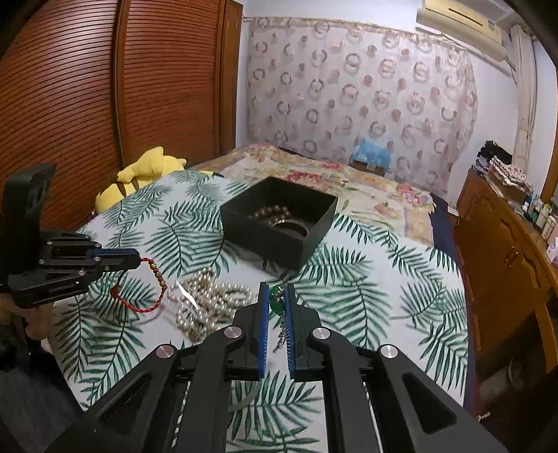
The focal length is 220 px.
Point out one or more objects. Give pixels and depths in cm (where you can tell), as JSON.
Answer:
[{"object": "flowered bed", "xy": [349, 185], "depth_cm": 119.7}, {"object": "red cord bracelet", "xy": [143, 309]}, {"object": "green pendant", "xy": [277, 304]}]

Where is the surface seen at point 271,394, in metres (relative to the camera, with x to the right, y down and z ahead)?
(-0.006, 0.150, 0.154)

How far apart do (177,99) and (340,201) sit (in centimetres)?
103.5

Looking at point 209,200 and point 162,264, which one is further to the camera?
point 209,200

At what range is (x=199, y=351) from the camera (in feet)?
0.21

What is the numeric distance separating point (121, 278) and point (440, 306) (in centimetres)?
44.4

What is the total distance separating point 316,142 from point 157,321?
2.14 meters

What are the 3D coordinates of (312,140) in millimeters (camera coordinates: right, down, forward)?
(334, -867, 2058)

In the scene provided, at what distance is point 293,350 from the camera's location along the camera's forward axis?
0.07 meters

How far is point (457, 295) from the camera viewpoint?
0.785 ft

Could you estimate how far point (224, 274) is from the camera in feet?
0.88

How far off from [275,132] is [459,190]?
1994 millimetres

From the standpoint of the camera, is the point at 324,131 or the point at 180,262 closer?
the point at 180,262

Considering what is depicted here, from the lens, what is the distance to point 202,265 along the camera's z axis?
0.909 feet

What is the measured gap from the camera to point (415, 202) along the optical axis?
1.12 m

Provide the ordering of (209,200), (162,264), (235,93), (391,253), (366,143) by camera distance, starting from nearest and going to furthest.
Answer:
(162,264), (391,253), (209,200), (366,143), (235,93)

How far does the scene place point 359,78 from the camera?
155.0 cm

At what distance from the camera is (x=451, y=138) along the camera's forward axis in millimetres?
1380
